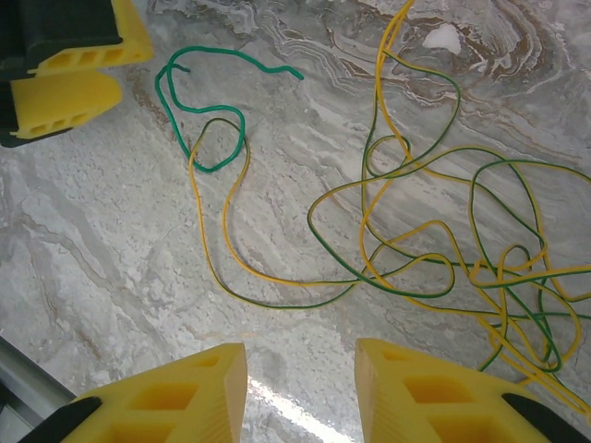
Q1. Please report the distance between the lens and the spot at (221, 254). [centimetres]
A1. 22.1

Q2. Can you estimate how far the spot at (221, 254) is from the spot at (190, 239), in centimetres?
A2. 2.4

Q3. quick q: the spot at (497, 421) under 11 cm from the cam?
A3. Yep

